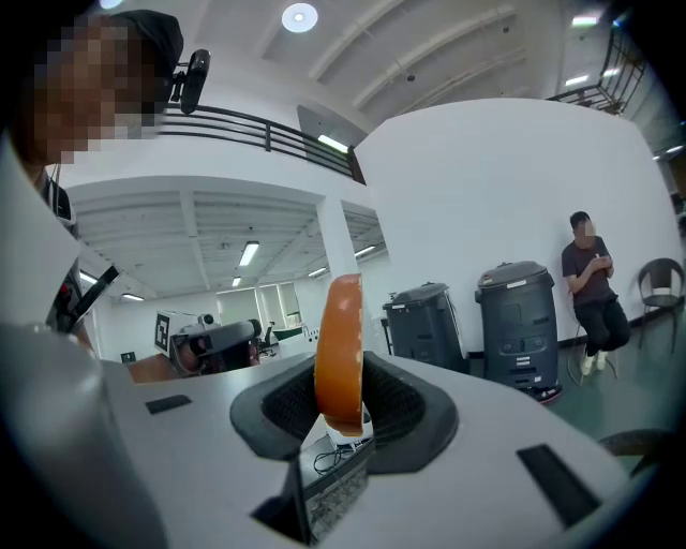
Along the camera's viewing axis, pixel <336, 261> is 1.76m out.
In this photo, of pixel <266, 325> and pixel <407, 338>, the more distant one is pixel <266, 325>.
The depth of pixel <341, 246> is 1.73m.
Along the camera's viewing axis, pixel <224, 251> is 2.77m out.
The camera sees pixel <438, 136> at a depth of 1.51m.
